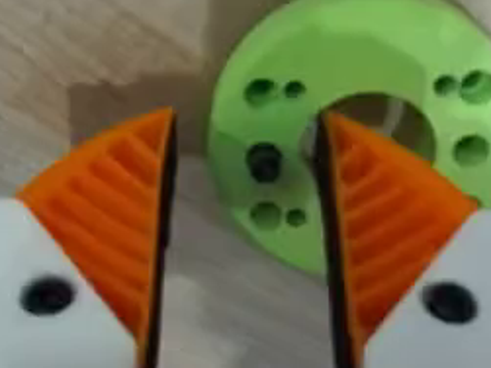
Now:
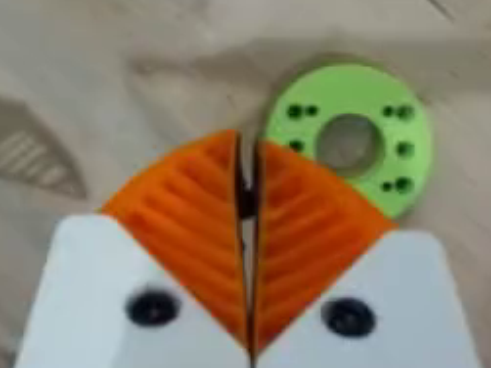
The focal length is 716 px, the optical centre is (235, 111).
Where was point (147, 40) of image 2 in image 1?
out of view
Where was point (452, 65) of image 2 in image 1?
out of view
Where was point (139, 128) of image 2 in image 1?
out of view
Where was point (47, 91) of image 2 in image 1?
out of view
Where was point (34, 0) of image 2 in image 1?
out of view
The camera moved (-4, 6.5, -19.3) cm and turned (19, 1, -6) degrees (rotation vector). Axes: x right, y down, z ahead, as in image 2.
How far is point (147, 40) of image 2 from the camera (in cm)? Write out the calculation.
In image 1: out of view, so can't triangulate
Depth by eye ~ 39.4 cm
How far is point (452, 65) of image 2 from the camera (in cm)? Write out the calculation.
In image 1: out of view, so can't triangulate
Depth by eye ~ 39.6 cm
